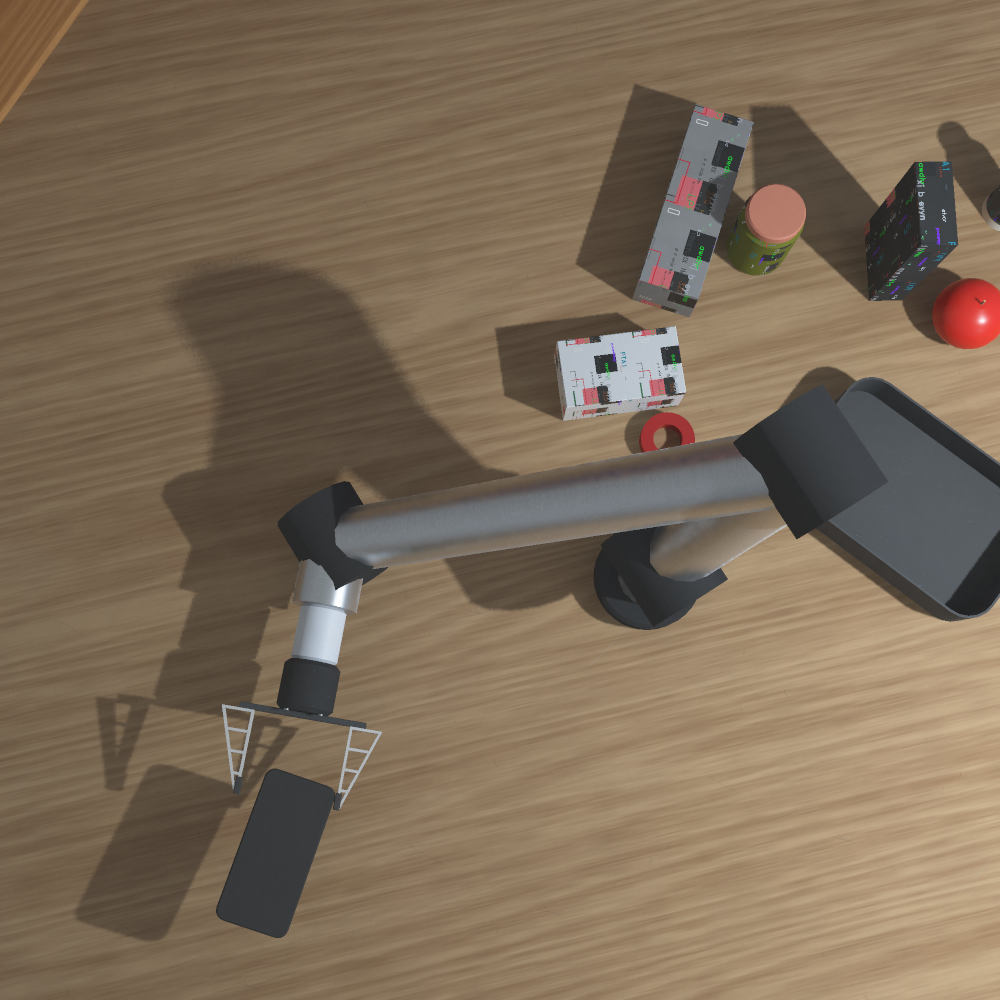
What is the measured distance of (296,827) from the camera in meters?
1.319

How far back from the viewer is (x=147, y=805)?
1.422 metres

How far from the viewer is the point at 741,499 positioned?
43.51 inches

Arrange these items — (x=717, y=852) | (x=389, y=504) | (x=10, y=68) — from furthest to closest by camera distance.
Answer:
(x=10, y=68) > (x=717, y=852) > (x=389, y=504)

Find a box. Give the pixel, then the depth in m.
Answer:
[619, 373], 1.430 m

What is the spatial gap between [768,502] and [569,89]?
0.672m

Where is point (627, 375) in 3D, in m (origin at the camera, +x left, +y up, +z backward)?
(-0.136, 0.133, -1.430)

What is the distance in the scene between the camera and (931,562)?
1465 millimetres

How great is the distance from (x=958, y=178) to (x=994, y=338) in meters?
0.207

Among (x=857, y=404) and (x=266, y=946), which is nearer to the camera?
(x=266, y=946)

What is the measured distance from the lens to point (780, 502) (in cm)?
108.1

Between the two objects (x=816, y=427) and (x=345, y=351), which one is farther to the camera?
(x=345, y=351)

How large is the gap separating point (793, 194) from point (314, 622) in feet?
2.191

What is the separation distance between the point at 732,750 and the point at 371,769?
1.268 feet

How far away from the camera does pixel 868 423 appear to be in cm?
148.9

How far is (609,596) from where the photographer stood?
1425 millimetres

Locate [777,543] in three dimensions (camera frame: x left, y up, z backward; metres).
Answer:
(-0.304, -0.048, -1.471)

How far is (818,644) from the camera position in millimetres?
1454
